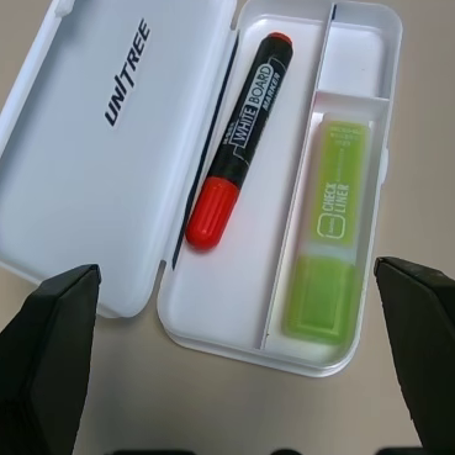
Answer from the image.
the marker at pixel (233, 157) physical width - 1.6 centimetres.
